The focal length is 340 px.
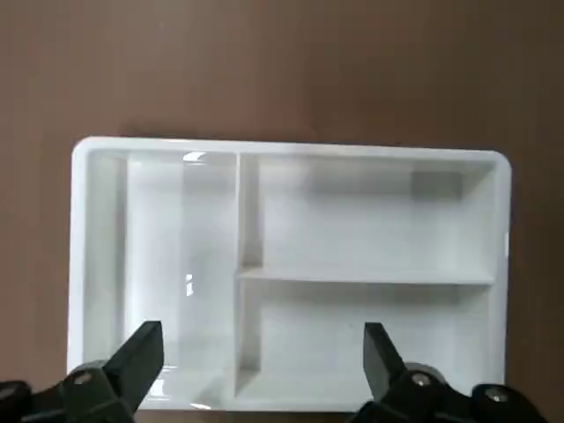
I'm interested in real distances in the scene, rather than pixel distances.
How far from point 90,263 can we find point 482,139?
0.25 m

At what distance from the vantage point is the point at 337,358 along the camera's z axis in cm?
21.5

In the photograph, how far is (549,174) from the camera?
0.724 feet

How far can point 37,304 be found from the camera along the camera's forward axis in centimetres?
21.1

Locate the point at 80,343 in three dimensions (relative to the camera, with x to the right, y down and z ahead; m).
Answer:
(-0.108, 0.068, 0.180)

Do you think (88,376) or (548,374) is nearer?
(88,376)

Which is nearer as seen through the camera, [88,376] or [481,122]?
[88,376]

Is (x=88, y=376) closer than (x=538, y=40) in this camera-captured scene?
Yes

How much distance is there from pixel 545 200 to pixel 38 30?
1.117 feet

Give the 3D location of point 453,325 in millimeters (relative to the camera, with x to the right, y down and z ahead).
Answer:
(109, 70, 218)

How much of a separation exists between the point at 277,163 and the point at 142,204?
87mm

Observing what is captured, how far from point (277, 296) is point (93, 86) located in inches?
6.88

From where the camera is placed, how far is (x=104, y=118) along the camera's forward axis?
0.21 m

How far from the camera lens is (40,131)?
0.694 ft

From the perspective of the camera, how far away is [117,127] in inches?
8.38

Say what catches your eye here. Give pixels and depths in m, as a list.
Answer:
- tray (370,282): 0.210 m

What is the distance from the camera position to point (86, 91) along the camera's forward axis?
212 millimetres

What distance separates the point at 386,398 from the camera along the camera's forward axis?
85 millimetres
